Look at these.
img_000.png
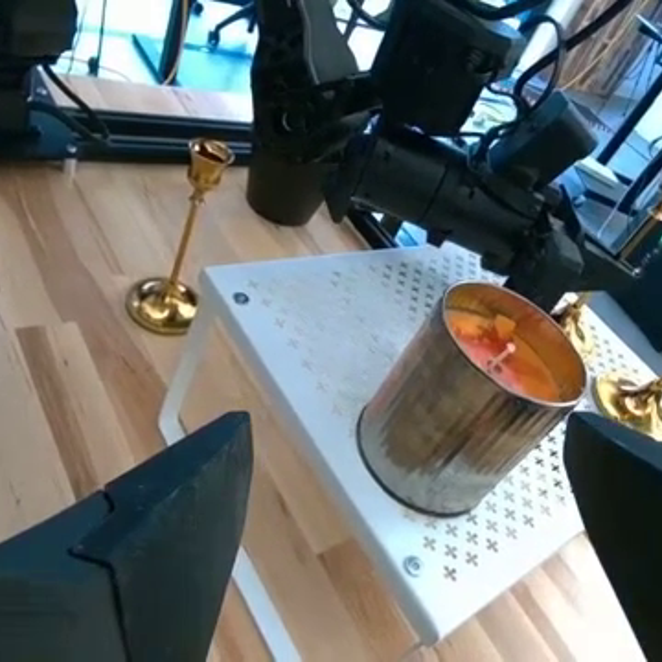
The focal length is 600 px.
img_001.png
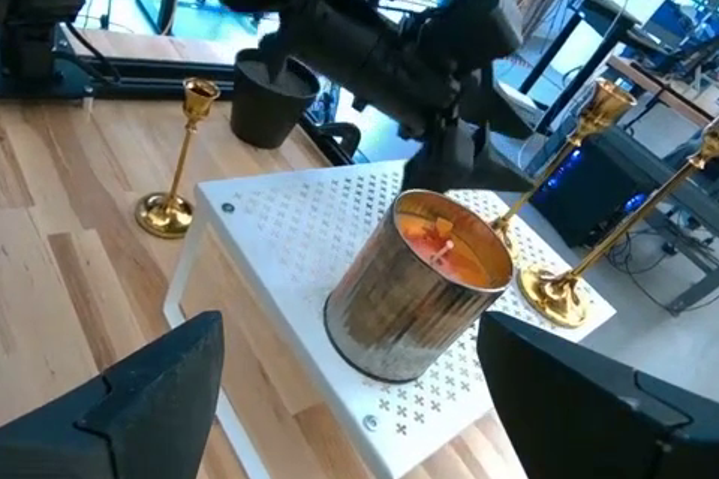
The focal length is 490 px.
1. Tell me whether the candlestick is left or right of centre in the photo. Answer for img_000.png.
Left.
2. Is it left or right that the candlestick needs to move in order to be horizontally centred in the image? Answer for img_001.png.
Left.
